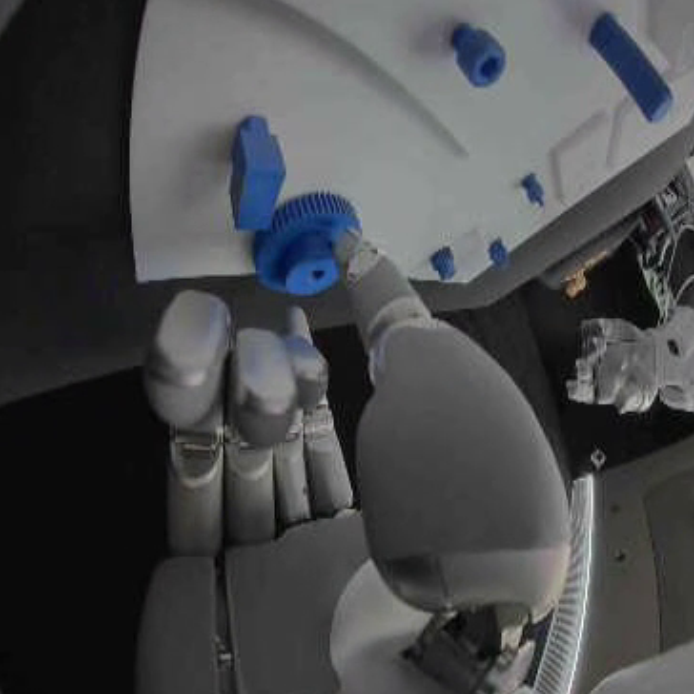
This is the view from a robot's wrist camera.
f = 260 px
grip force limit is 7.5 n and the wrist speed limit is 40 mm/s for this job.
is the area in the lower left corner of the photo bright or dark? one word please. dark
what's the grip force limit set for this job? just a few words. 7.5 n
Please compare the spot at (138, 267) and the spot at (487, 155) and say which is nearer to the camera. The spot at (138, 267) sits closer.
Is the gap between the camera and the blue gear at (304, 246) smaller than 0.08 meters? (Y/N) N.
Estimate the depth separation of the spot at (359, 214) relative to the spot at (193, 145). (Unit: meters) About 0.073 meters.
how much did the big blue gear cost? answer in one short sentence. i can't tell its price from a photo.
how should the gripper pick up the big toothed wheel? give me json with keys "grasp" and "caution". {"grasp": "pinch it by the raised hub or across opposite sides of the rim", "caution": "grip gently so the teeth don't get damaged"}
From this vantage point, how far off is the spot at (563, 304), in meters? About 2.132 meters from the camera.
